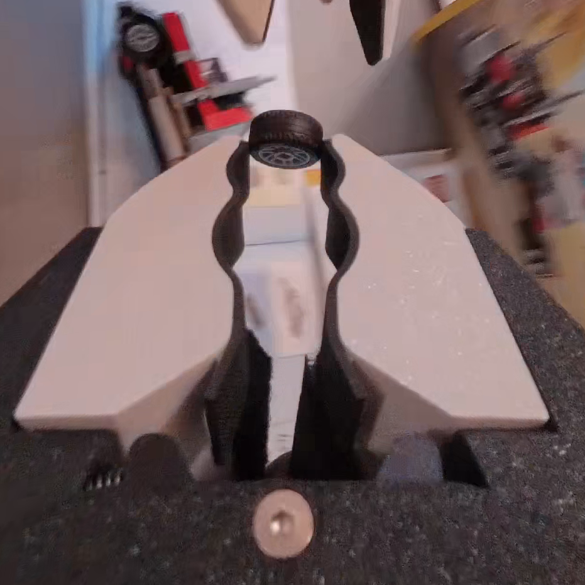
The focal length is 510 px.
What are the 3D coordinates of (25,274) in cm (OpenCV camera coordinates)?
(-12.9, -1.3, 25.0)

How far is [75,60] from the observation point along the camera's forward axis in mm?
257

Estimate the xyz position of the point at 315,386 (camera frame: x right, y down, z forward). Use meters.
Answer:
(0.014, 0.047, 0.311)

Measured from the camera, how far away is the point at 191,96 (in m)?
0.241

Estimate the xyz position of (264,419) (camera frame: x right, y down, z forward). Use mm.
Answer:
(-15, 62, 301)

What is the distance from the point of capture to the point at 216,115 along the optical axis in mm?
244

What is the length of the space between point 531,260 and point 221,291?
0.303 m

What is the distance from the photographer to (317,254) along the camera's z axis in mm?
320

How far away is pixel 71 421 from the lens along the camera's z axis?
6.8 centimetres

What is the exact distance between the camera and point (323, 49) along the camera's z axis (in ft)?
1.063

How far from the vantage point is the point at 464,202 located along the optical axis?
0.368 meters

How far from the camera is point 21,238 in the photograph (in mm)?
249

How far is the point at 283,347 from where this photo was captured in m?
0.309
